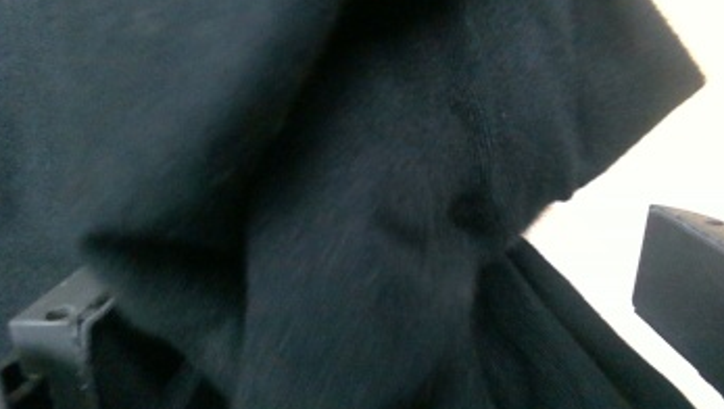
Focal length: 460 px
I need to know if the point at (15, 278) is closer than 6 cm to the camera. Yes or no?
No
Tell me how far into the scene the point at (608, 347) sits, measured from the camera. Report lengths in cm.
Depth: 8.7 cm.
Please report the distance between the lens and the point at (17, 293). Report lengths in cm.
About 11.0 cm from the camera.
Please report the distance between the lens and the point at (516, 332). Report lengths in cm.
8.7 cm from the camera.
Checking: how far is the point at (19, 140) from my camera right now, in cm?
11.9 cm from the camera.
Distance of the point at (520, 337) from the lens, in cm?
That's 8.7 cm.
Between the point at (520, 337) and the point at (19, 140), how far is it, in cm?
Approximately 13.0 cm.
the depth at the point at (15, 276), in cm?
Looks like 11.1 cm.
